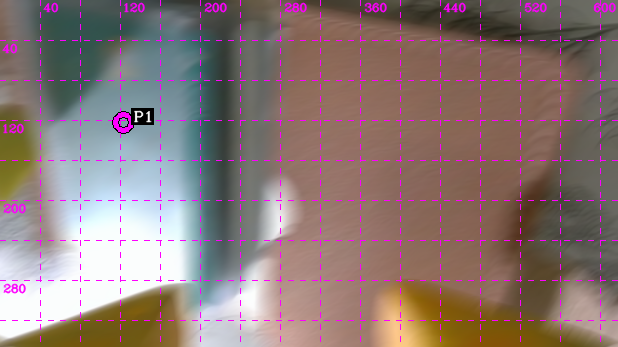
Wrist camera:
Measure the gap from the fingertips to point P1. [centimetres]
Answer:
I estimate 6.6 cm.
